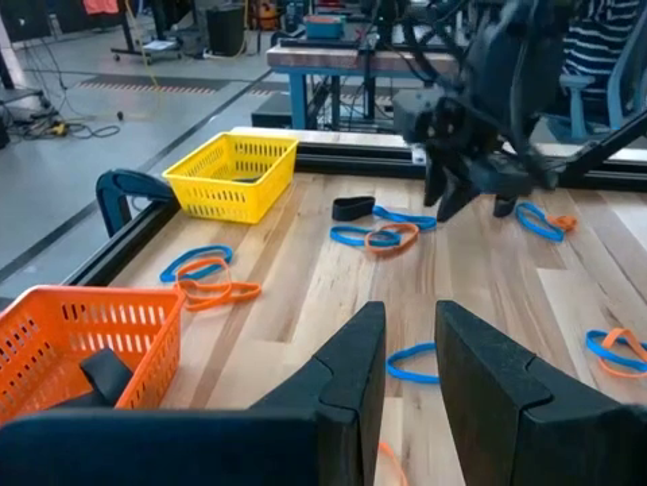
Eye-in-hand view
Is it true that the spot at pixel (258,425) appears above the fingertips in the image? no
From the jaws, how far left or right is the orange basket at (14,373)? left by 24.8cm
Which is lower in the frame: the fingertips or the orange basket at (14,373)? the orange basket at (14,373)
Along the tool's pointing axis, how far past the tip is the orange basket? 14.1cm
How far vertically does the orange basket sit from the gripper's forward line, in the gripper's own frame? down by 12.0cm
